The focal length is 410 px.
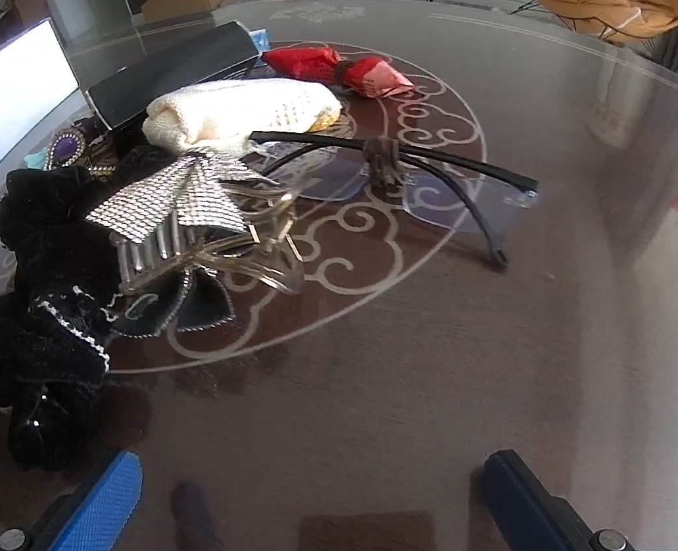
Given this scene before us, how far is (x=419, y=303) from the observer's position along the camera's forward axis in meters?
0.149

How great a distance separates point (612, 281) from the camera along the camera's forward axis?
0.495ft

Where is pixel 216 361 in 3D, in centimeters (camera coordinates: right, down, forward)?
(-4.4, 3.0, 13.9)

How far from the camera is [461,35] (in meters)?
0.336

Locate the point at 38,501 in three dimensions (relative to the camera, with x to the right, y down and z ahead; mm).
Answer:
(-114, 81, 105)

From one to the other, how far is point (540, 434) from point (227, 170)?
5.63 inches

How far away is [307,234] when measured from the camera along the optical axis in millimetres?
173

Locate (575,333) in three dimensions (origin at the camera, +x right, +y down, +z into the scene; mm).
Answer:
(92, 19, 137)

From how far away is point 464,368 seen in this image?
5.17 inches

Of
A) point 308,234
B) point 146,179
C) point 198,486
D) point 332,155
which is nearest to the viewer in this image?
point 198,486

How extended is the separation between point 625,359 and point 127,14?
3.999 metres

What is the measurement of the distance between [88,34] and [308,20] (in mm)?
3967

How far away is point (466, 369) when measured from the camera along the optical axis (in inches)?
5.17

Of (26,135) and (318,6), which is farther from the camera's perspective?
(318,6)

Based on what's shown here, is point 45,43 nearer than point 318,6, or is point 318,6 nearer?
point 45,43

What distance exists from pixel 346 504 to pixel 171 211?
10.8 centimetres

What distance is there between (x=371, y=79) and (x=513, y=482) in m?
0.230

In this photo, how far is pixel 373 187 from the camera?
0.189 metres

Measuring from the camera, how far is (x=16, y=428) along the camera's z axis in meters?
0.101

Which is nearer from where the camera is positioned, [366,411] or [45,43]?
[366,411]

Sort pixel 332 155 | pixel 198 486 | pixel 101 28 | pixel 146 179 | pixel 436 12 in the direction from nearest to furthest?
pixel 198 486 → pixel 146 179 → pixel 332 155 → pixel 436 12 → pixel 101 28

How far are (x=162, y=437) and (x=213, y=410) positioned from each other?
0.021 metres

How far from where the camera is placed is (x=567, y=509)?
7.0 centimetres
